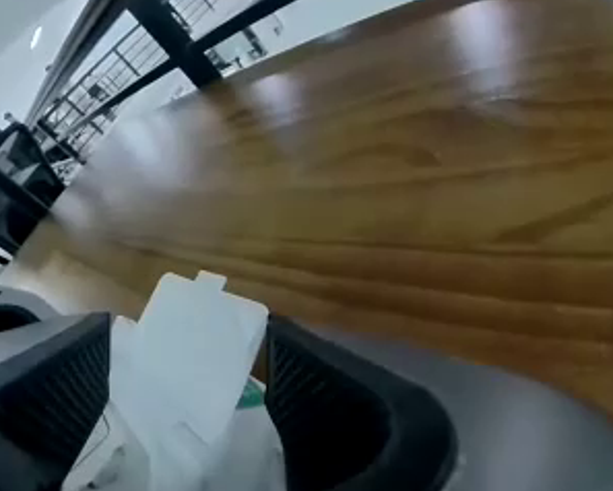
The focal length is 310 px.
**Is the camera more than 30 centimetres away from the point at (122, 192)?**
yes

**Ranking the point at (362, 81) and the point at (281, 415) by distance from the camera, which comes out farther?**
the point at (362, 81)

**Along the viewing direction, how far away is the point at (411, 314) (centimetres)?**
15.9 centimetres

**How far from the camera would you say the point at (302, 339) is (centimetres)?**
8.8 centimetres

